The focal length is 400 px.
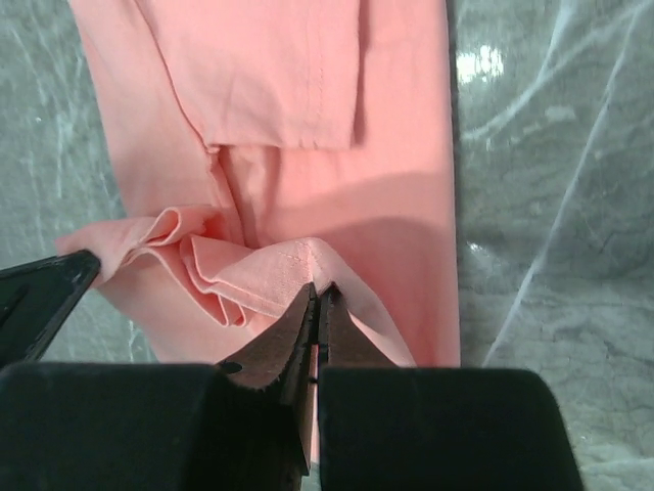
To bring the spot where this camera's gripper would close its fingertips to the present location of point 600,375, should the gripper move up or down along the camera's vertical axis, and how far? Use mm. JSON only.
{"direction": "down", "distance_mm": 34}

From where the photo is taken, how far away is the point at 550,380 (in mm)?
170

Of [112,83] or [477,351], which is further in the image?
[112,83]

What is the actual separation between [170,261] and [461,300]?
141 mm

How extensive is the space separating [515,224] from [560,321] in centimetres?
4.4

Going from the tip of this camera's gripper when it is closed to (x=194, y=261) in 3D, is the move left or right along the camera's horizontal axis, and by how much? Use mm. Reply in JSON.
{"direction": "left", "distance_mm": 62}

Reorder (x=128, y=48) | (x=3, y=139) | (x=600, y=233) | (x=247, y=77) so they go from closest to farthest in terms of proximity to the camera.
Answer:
(x=600, y=233) < (x=247, y=77) < (x=128, y=48) < (x=3, y=139)

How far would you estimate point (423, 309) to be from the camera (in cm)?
18.8

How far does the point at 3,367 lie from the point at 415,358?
214mm

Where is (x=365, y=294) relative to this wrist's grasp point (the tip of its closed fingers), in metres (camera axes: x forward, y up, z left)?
(0.006, -0.001, -0.017)

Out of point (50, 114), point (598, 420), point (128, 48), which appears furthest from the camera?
point (50, 114)

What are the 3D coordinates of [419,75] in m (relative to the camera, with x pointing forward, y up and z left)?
(0.151, 0.063, -0.032)

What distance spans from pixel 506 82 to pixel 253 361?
12.7 cm

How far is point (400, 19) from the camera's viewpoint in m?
0.146

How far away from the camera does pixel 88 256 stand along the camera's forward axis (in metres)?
0.229

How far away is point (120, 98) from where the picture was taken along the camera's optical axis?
0.243 metres

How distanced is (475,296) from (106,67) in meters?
0.247

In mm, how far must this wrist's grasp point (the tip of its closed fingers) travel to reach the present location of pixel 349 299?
11

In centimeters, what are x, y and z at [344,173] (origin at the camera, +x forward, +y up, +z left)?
(18.4, 3.2, -0.4)

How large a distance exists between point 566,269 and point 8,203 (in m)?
0.522

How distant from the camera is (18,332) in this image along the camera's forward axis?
21.3 centimetres

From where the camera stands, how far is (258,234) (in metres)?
0.227

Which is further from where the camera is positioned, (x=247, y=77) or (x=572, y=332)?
(x=247, y=77)

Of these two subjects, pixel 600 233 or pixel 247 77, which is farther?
pixel 247 77

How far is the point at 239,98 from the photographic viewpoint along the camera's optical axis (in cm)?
19.5

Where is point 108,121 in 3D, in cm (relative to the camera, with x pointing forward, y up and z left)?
(25.8, 7.9, 14.7)

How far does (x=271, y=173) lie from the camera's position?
0.207m
